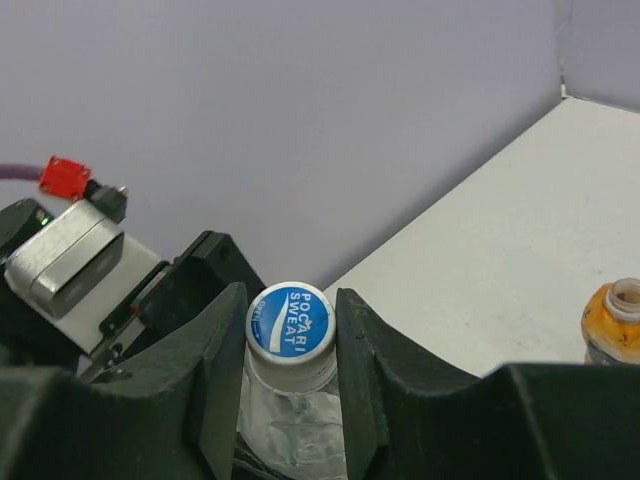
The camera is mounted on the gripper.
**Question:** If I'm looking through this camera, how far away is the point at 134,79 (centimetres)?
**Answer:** 48.9 cm

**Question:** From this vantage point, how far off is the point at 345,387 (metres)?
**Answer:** 0.118 m

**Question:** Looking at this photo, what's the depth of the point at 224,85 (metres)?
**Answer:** 0.541 m

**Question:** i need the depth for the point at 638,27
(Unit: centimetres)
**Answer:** 64.0 cm

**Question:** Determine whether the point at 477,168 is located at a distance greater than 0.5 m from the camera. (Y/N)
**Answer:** Y

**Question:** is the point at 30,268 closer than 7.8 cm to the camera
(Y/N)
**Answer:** N

